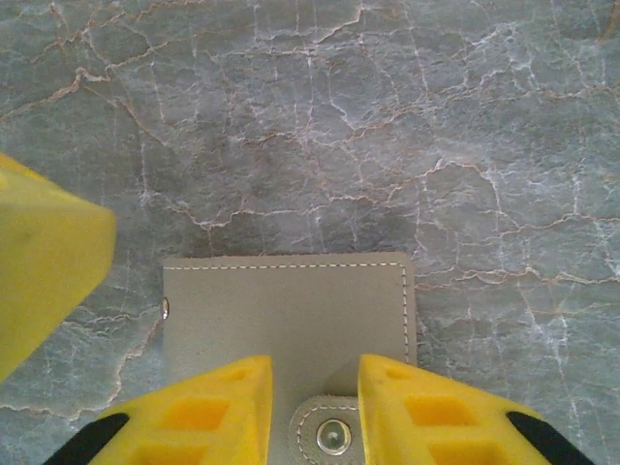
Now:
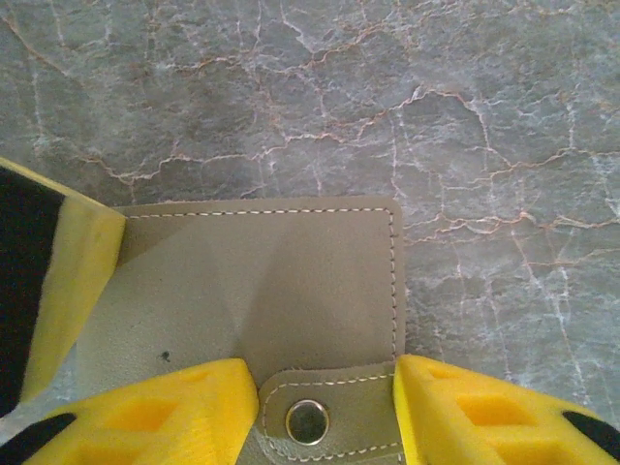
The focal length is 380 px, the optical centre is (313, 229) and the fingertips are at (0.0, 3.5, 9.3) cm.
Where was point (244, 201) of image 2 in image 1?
[285, 257]
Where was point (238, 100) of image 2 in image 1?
[293, 166]
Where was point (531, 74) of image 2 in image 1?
[541, 149]
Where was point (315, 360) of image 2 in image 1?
[341, 388]
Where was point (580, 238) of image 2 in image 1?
[580, 292]
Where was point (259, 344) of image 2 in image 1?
[297, 373]
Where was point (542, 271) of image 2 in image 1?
[543, 319]
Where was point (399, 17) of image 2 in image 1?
[427, 101]
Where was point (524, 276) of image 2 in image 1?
[527, 322]
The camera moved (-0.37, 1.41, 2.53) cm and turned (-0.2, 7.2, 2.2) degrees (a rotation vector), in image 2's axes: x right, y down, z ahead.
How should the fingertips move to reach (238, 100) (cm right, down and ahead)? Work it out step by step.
In image 1: (293, 166)
Lens distortion: small
Without the rotation = (293, 166) rotated by (0.2, -7.2, -2.2) degrees = (242, 165)
Shift in y = 165 − 100 = 65 px
Pixels from centre = 165 − 229 = -64 px
Depth = (focal length × move down − pixels from centre × move ahead) / shift = (380 × 1.41 − (-64) × 2.53) / 65 = (535.8 − (-161.92)) / 65 = 697.72 / 65 = 10.7 cm
Right of the camera = (x − centre x) × depth / focal length = (238 − 313) × 10.7 / 380 = -2.1 cm
Down from the camera = (y − centre y) × depth / focal length = (100 − 229) × 10.7 / 380 = -3.6 cm
From the fingertips = (right, down, depth) − fingertips = (-2.1, -3.6, 10.7) − (0.0, 3.5, 9.3) = (-2.1, -7.1, 1.4) cm
Between the fingers? no
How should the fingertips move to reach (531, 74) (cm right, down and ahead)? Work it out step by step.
In image 1: (541, 149)
Lens distortion: small
Without the rotation = (541, 149) rotated by (0.2, -7.2, -2.2) degrees = (477, 145)
Shift in y = 145 − 74 = 71 px
Pixels from centre = 145 − 229 = -84 px
Depth = (focal length × move down − pixels from centre × move ahead) / shift = (380 × 1.41 − (-84) × 2.53) / 71 = (535.8 − (-212.52)) / 71 = 748.32 / 71 = 10.5 cm
Right of the camera = (x − centre x) × depth / focal length = (531 − 313) × 10.5 / 380 = 6.0 cm
Down from the camera = (y − centre y) × depth / focal length = (74 − 229) × 10.5 / 380 = -4.3 cm
From the fingertips = (right, down, depth) − fingertips = (6.0, -4.3, 10.5) − (0.0, 3.5, 9.3) = (6.0, -7.8, 1.2) cm
Between the fingers? no
